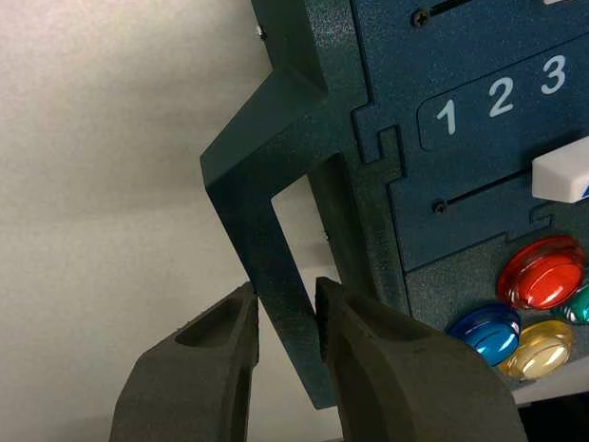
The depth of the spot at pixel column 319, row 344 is 0.147 meters.
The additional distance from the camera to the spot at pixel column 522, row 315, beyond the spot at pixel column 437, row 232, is 0.038 meters.
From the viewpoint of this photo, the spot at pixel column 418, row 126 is 0.113 meters away.
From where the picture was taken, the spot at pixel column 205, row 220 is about 0.213 meters away.
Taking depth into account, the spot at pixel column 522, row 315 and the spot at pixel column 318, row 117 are 0.129 meters apart.
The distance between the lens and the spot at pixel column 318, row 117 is 0.104 meters.
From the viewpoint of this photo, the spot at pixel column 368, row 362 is 0.089 meters away.
